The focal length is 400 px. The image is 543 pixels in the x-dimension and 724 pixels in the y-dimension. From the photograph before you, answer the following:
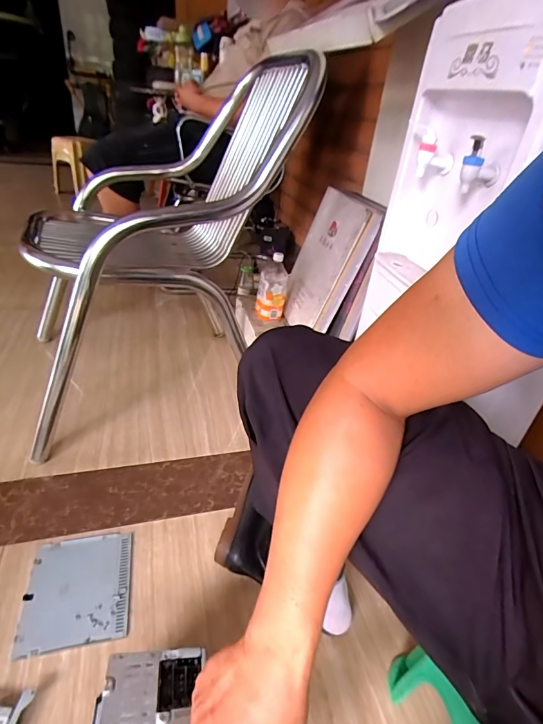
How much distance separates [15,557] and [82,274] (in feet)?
1.684

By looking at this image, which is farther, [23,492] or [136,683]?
[23,492]

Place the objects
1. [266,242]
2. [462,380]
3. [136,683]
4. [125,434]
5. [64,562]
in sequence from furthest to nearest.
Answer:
1. [266,242]
2. [125,434]
3. [64,562]
4. [136,683]
5. [462,380]

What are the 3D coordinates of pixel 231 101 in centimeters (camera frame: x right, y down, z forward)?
(-10.5, -69.1, 107.3)

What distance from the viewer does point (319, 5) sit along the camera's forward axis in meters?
1.769

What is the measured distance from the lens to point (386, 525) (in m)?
0.394

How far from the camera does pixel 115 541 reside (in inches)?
29.17

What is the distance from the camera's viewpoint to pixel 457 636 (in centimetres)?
35.1

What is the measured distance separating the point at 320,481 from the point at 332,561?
6.2 centimetres

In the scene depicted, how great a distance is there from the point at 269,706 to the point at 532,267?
346 mm

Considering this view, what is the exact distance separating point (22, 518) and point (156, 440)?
0.296m

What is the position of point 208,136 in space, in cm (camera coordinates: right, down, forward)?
(-17.4, -62.0, 111.2)

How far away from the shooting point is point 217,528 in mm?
781

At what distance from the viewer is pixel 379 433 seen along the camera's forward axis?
335mm

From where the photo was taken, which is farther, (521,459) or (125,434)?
(125,434)

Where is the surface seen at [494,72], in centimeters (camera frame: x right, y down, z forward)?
(27.0, -35.0, 48.9)

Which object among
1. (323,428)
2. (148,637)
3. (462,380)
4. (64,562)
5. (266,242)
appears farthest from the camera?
(266,242)

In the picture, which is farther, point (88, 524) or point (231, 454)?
point (231, 454)

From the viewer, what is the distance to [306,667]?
30.4cm

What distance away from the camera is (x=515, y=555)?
1.151ft

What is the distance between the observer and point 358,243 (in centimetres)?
107.6

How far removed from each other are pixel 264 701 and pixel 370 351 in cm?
27.5

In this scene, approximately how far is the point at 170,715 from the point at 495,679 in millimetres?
300
